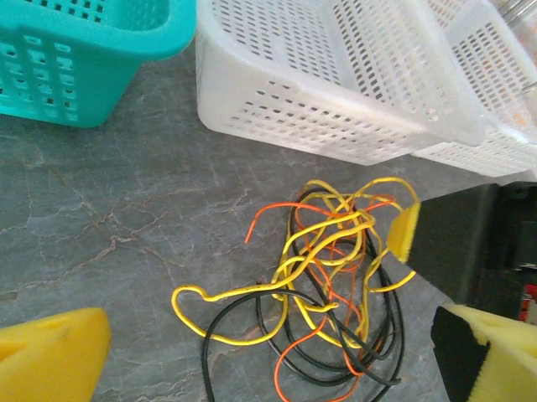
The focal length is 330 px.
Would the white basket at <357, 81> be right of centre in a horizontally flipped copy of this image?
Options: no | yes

no

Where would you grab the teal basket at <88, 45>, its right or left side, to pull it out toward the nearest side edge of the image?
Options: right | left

left

